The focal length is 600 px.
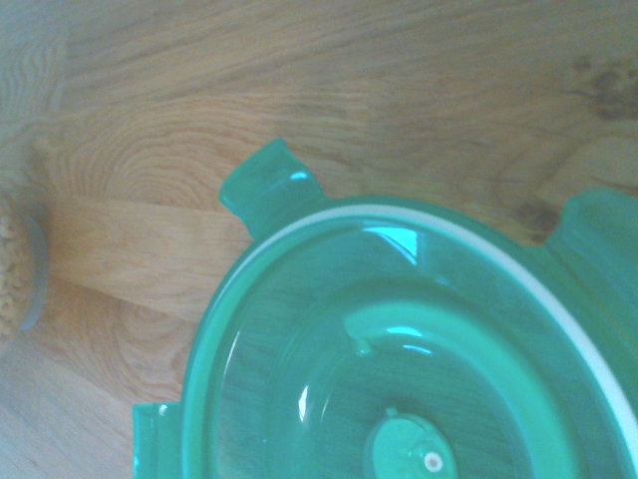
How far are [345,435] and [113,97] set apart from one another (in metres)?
0.228

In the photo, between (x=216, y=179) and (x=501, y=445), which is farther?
(x=216, y=179)

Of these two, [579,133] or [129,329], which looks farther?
[129,329]

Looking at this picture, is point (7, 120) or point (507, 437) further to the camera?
point (7, 120)

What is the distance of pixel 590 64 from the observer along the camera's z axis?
15.5 centimetres

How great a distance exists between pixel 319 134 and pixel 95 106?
18.3 centimetres

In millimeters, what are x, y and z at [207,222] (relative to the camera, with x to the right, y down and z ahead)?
(-50, -5, 267)

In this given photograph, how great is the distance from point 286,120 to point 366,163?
4.6 centimetres

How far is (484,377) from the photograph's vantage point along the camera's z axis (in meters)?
0.168

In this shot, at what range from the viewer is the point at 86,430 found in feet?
1.102

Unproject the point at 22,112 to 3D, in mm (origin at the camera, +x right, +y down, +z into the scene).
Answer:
(-206, -84, 422)

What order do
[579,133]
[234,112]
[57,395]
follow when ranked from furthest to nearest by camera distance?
1. [57,395]
2. [234,112]
3. [579,133]

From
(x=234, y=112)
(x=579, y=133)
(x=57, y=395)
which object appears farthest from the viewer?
(x=57, y=395)

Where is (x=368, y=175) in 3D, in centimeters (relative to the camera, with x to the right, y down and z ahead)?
(1.6, -2.0, 20.4)

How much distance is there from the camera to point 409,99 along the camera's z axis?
194 mm

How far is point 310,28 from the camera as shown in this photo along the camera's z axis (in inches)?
8.99

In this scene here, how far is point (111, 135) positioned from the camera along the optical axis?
33.2 centimetres

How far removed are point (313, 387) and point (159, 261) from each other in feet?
0.390

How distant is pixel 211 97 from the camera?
27.0cm

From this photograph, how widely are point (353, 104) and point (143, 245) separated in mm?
146

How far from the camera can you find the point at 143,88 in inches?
12.26

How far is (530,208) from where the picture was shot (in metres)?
0.164

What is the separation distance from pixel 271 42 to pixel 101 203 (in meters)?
0.149
